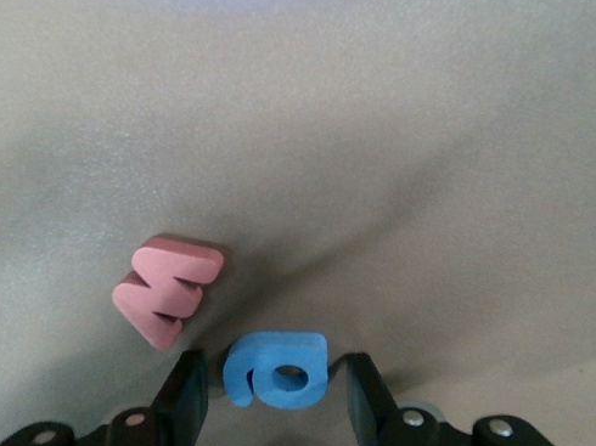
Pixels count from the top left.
### If the robot grabbed at the view's centre and missed the pink letter near x=166, y=289, on which side of the pink letter near x=166, y=289 did that attempt land, right or left?
right

### Going sideways from the right border of the picture to the pink letter near x=166, y=289, would the path cross the small blue letter near x=277, y=367's horizontal position?
yes

